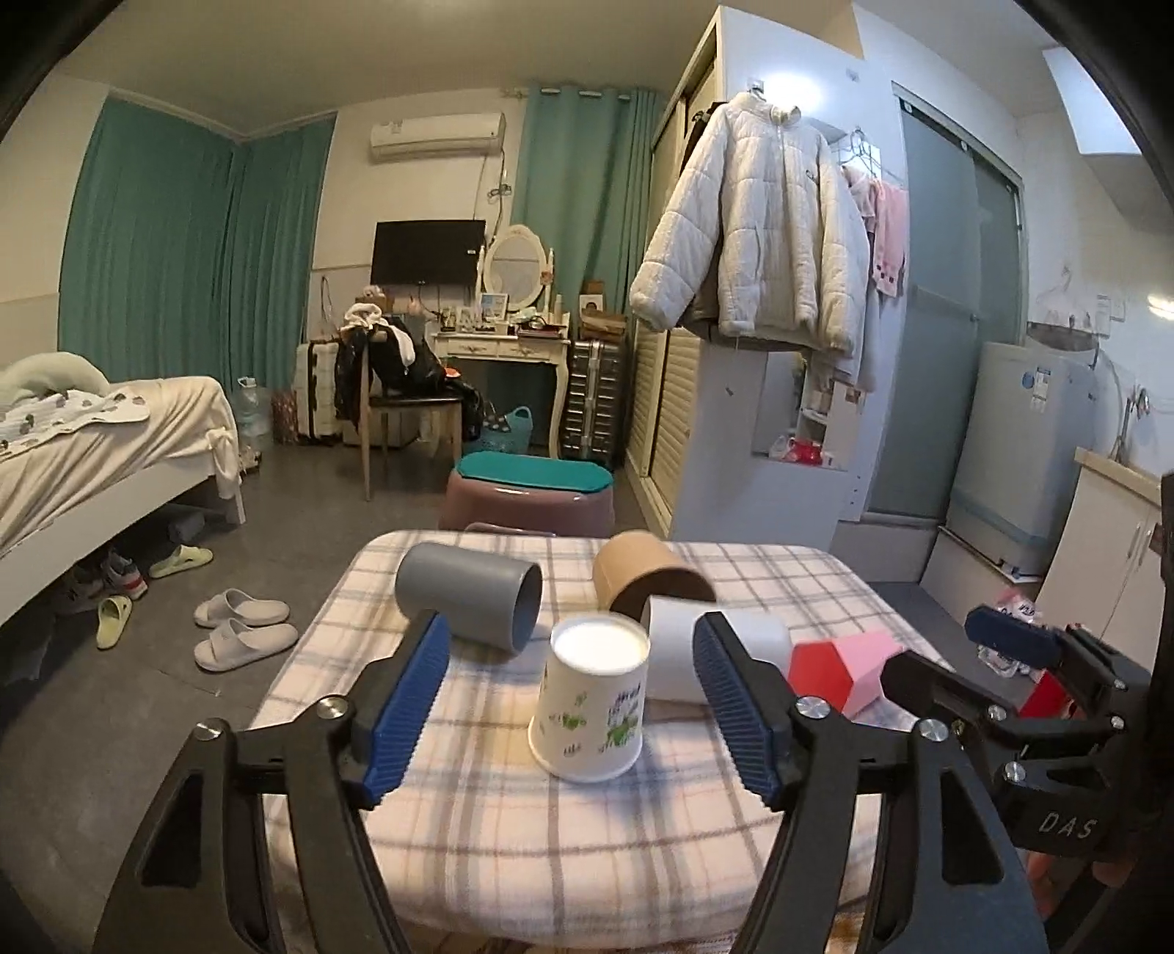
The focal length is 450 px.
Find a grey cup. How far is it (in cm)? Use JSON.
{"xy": [469, 602], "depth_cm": 31.1}
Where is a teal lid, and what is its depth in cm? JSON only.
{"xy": [535, 472], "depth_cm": 90.1}
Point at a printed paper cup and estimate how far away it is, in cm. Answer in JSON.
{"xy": [593, 704], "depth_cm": 21.4}
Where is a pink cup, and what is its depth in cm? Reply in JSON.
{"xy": [843, 668], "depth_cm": 24.5}
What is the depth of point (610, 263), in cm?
250.2
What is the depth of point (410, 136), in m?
2.04
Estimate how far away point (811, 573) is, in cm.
49.2
